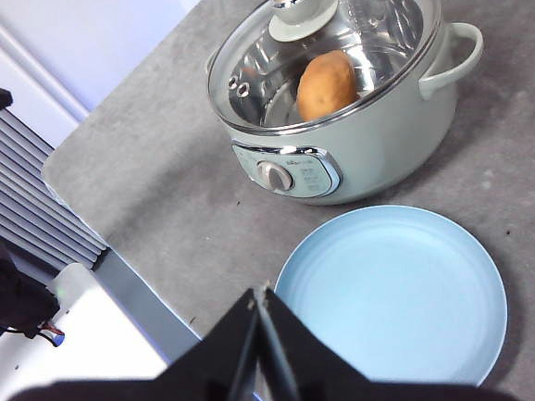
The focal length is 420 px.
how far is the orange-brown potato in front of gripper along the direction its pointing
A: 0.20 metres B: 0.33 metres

B

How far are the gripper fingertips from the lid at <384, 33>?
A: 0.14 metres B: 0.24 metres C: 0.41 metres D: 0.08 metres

C

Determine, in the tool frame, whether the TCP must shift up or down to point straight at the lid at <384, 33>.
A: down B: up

B

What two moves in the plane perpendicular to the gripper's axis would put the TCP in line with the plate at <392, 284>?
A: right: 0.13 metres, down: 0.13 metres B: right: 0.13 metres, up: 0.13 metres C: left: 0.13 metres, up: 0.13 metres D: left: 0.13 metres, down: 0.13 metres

A

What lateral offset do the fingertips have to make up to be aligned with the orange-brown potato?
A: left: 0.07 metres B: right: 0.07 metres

B

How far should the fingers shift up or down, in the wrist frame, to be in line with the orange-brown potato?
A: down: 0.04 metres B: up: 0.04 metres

B

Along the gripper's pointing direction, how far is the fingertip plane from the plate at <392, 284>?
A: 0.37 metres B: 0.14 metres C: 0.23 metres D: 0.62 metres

C

